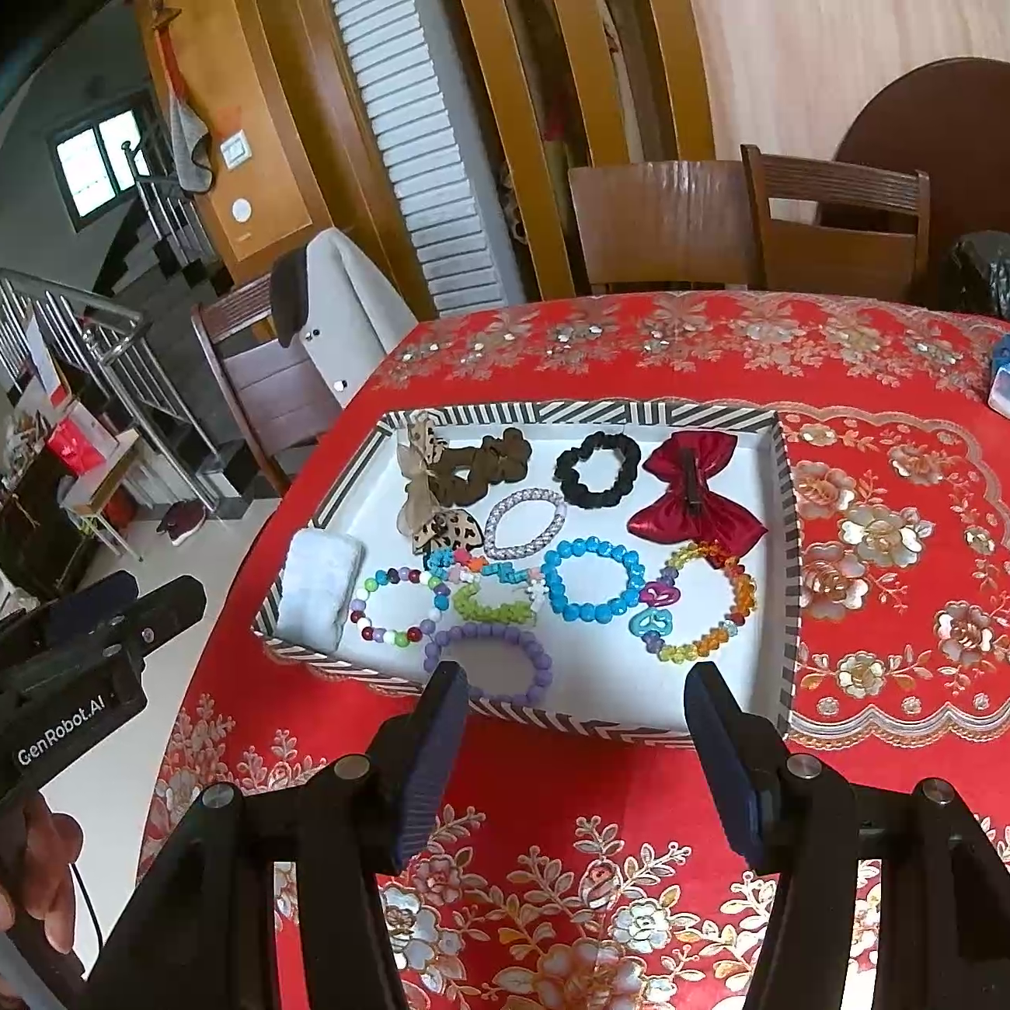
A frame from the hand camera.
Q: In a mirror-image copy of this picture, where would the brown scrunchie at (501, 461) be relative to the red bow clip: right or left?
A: right
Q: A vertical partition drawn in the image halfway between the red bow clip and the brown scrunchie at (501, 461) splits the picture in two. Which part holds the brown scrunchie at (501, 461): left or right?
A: left
